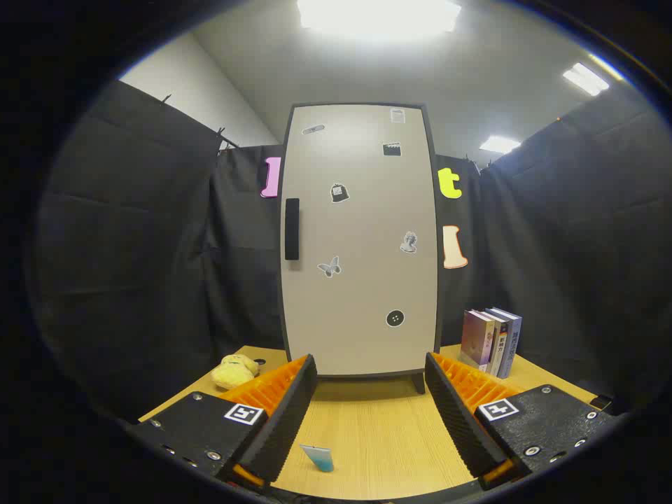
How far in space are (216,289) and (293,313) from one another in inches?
37.26

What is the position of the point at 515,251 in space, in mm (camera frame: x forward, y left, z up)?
(852, -847, 12)

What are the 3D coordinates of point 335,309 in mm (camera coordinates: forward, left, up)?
(502, 3, -148)

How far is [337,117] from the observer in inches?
20.05

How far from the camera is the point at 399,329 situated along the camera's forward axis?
48.5 centimetres

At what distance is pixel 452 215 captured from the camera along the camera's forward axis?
124.8cm

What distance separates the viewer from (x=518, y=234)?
828mm

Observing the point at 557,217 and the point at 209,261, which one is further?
the point at 209,261

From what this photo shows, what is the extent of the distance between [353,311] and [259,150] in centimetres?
129.3

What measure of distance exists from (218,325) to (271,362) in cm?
68.8

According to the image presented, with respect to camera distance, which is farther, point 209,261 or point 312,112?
point 209,261

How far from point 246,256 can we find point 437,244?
3.398 ft

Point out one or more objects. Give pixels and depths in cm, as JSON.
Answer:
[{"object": "shut cabinet", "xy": [359, 238], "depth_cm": 50.1}, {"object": "handle", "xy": [292, 228], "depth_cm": 50.3}]

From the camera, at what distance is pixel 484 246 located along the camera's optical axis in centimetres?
115.1

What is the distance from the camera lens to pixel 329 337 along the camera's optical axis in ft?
1.637

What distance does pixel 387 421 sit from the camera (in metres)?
0.365

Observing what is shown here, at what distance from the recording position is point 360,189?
1.646 ft

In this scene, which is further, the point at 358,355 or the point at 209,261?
the point at 209,261
